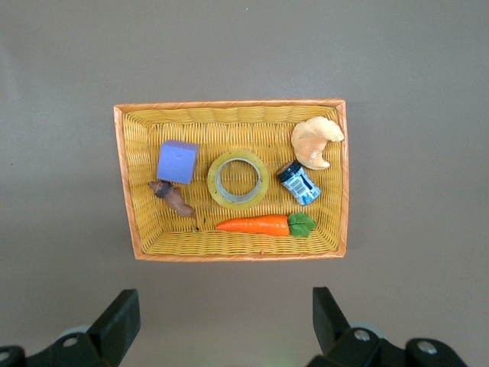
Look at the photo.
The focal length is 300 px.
Compute the distance along the gripper's forward axis from the finger tips to the tape near (237, 179). I need it in metres.
Answer: 0.424
Estimate the vertical offset, in the gripper frame, from the end-effector axis to the tape near (237, 179). I need it in metres.
Answer: 0.022 up
